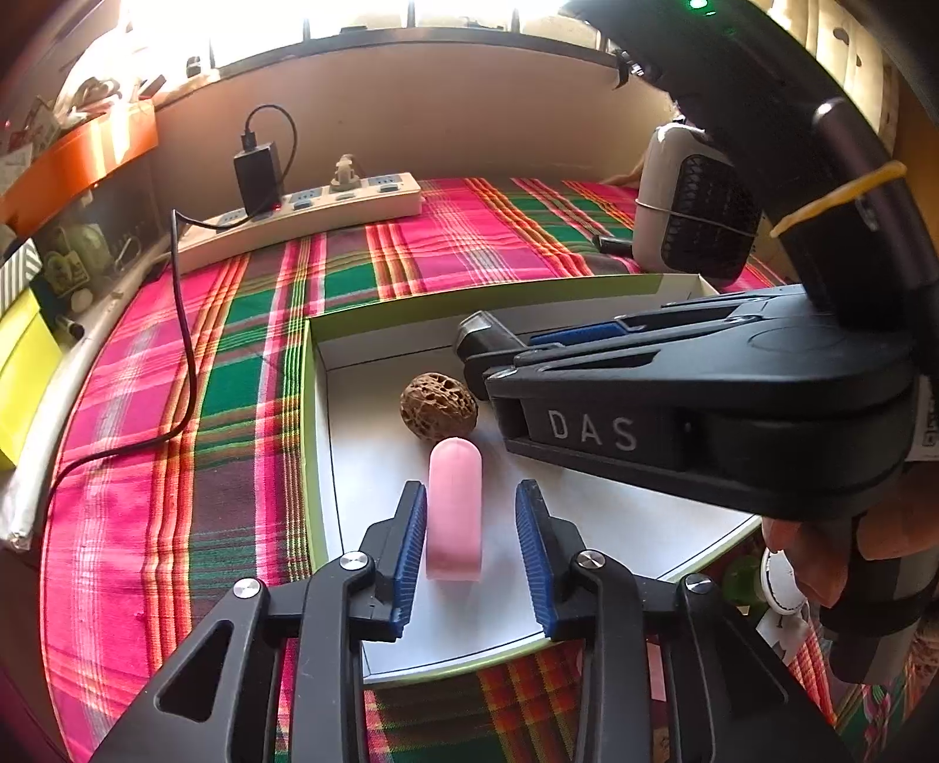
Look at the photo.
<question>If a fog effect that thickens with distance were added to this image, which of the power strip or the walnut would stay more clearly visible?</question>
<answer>the walnut</answer>
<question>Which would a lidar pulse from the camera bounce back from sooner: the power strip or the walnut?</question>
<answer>the walnut</answer>
